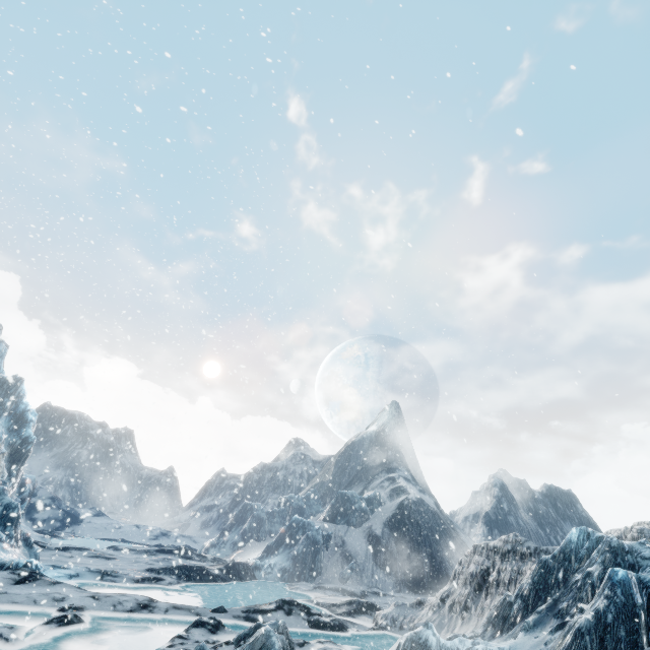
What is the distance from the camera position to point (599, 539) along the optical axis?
13258mm

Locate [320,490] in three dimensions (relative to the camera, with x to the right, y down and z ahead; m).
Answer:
(-0.84, 30.45, 59.97)

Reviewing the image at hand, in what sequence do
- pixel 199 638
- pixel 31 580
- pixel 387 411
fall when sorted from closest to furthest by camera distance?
pixel 199 638
pixel 31 580
pixel 387 411

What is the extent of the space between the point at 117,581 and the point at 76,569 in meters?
2.88

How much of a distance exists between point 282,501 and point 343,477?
11.9 meters

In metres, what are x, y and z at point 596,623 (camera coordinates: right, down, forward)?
(8.16, 8.96, 9.77)

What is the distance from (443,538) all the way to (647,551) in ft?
108

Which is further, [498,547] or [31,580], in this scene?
[498,547]

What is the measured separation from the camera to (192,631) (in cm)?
1214

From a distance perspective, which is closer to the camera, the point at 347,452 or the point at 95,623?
the point at 95,623

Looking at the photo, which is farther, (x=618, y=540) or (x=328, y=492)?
(x=328, y=492)

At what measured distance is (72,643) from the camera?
10523mm

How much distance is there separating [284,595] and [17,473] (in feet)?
100

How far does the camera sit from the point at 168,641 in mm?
12000

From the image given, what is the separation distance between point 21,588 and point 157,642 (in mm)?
6951

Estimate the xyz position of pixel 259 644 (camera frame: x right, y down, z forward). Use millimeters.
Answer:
(-1803, 8792, 8945)

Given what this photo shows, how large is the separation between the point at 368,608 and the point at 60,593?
16905mm

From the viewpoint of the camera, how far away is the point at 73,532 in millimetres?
54094

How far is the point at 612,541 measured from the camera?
12500 mm

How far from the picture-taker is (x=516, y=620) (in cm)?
1227

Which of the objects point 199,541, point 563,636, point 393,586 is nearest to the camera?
point 563,636

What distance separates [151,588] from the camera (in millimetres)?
20016

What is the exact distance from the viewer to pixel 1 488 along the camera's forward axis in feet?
69.8
